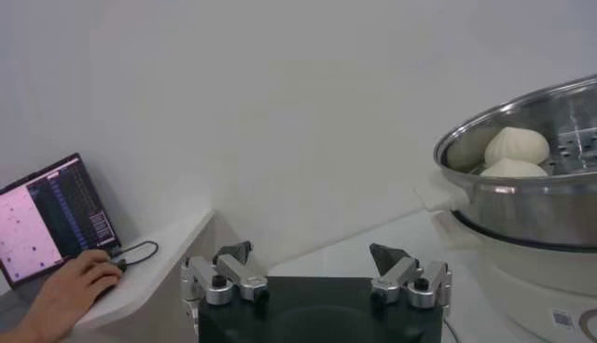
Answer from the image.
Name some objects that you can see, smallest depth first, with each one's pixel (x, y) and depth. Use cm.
- metal steamer pot: [558, 211]; 26.2 cm
- white electric cooker: [551, 294]; 31.4 cm
- white steamed bun: [505, 167]; 35.8 cm
- white steamed bun: [520, 144]; 42.0 cm
- laptop: [48, 216]; 76.0 cm

